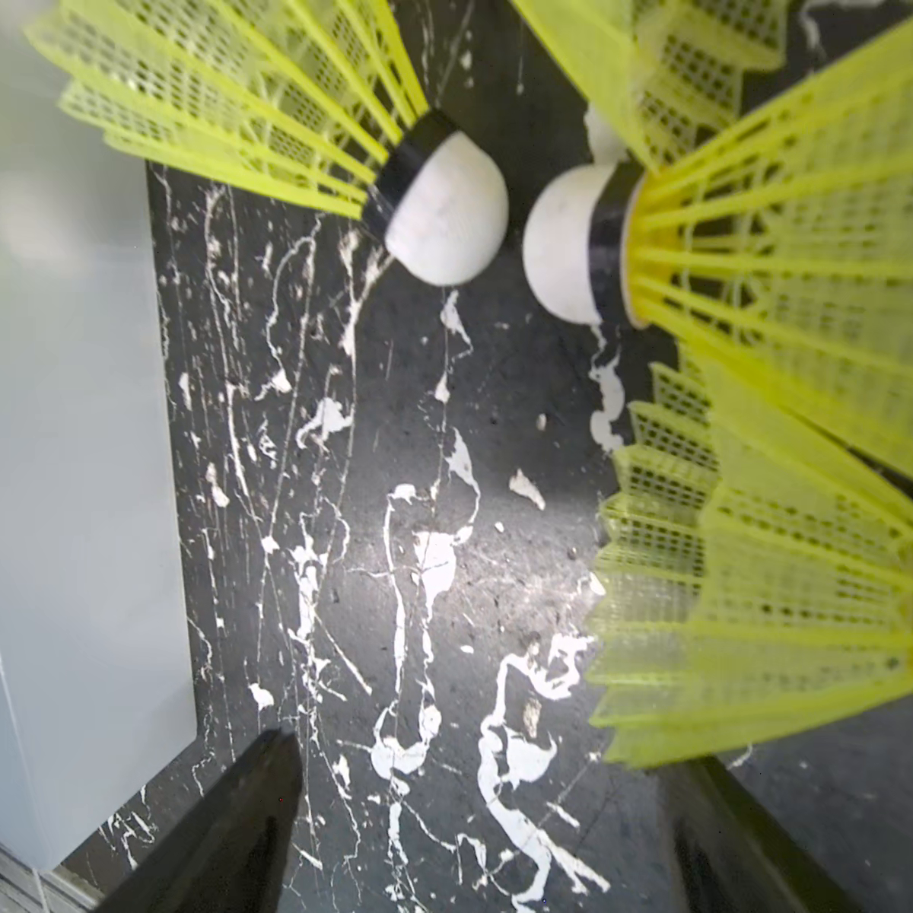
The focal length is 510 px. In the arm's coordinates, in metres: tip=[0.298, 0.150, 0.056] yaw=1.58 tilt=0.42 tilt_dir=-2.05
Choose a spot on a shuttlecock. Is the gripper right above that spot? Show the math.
Shuttlecock: at (271, 97)
Going straight down, the gripper lands at: (544, 618)
Error right in the picture ~ -0.042 m
Error up in the picture ~ 0.106 m
Picture right, in the arm's axes = (cos(yaw), sin(yaw)) = (cos(1.58), sin(1.58)) = (-0.009, 1.000)
Picture up, in the arm's axes = (-sin(yaw), cos(yaw)) = (-1.000, -0.009)
Move = error right * picture right + error up * picture up = -0.042 * (-0.009, 1.000) + 0.106 * (-1.000, -0.009) = (-0.106, -0.043) m
Goal = tip + move = (0.298, 0.150) + (-0.106, -0.043) = (0.192, 0.107) m
Distance to move = sqrt((-0.106)**2 + (-0.043)**2) = 0.114 m
Lined up (within 0.02 m)? 0.114 >= 0.02, so no
